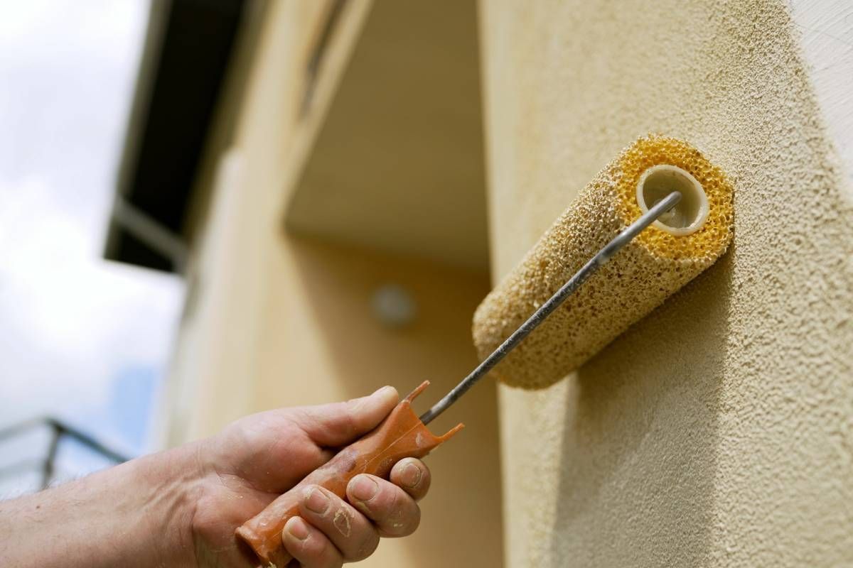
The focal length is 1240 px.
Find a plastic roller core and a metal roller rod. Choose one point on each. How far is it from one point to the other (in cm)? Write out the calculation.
Plastic roller core: pixel (684, 208), depth ≈ 72.3 cm
Metal roller rod: pixel (554, 304), depth ≈ 71.5 cm
Difference in the image plane ≈ 9.5 cm
Depth difference = 72.3 - 71.5 = 0.8 cm
Distance = sqrt(difference in the image plane^2 + depth difference^2) = sqrt(9.5^2 + 0.8^2) = 9.5 cm
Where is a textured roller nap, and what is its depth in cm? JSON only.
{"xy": [614, 278], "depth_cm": 71.8}
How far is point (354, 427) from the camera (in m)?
0.845
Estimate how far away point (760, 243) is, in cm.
67.8
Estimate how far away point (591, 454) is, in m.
0.823
